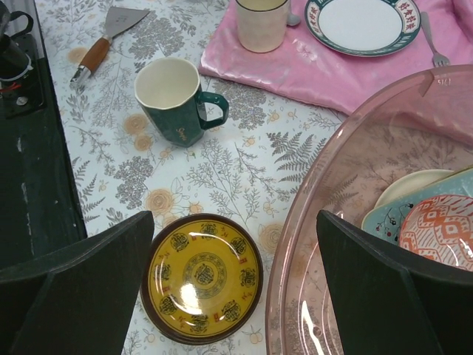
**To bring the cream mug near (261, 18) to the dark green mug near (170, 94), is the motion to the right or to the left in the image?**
Left

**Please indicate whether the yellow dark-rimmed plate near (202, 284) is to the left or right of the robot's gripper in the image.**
Left

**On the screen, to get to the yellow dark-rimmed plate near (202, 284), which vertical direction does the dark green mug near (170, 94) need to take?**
Down

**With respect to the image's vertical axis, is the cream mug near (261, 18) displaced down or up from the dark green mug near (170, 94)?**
Up

